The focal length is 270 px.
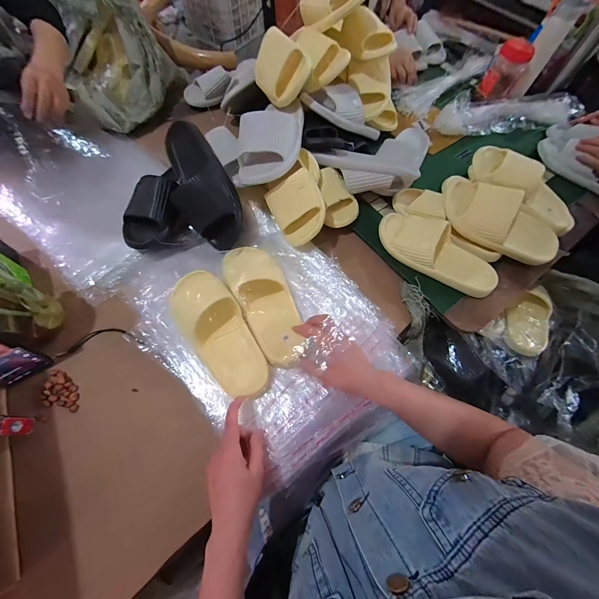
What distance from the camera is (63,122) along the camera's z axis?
2.152 ft

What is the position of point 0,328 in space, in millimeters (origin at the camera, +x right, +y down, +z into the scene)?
(-475, 46, 425)

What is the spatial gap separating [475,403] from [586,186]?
628 millimetres

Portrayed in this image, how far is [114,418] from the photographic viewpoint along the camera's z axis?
47.1 centimetres

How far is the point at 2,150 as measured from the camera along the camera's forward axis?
1.701 feet

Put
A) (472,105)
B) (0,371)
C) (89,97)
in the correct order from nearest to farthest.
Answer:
1. (0,371)
2. (89,97)
3. (472,105)

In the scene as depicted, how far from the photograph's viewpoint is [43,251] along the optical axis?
0.53m

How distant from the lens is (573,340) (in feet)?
1.90

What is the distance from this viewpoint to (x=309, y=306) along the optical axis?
0.51m

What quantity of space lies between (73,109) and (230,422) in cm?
78.7

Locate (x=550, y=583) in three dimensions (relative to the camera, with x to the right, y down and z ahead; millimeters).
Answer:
(160, 181, 170)

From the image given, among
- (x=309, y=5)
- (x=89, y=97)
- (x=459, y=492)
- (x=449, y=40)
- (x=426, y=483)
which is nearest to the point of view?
(x=459, y=492)

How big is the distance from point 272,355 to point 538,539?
0.35m

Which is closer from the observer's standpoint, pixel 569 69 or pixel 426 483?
pixel 426 483

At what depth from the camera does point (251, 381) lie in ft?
1.42

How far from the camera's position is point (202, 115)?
0.77 metres

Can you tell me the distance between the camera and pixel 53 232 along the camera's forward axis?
547mm

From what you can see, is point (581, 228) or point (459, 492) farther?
point (581, 228)

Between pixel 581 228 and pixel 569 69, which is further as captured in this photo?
pixel 569 69

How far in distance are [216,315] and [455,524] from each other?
38.1 centimetres

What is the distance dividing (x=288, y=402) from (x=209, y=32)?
2.77 meters

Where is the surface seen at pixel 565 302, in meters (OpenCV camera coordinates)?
(0.660, 0.008, 0.662)

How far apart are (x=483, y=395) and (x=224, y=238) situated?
0.69 metres
